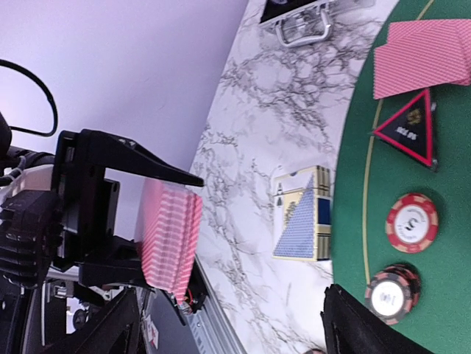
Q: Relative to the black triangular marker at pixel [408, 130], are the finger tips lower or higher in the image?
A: Lower.
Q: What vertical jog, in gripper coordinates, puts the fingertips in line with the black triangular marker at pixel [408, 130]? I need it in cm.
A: 4.8 centimeters up.
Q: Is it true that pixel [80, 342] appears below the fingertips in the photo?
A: Yes.
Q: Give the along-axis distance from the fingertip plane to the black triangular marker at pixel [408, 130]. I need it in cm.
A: 9.5 centimeters.
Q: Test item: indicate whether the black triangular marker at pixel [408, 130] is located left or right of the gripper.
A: Right.
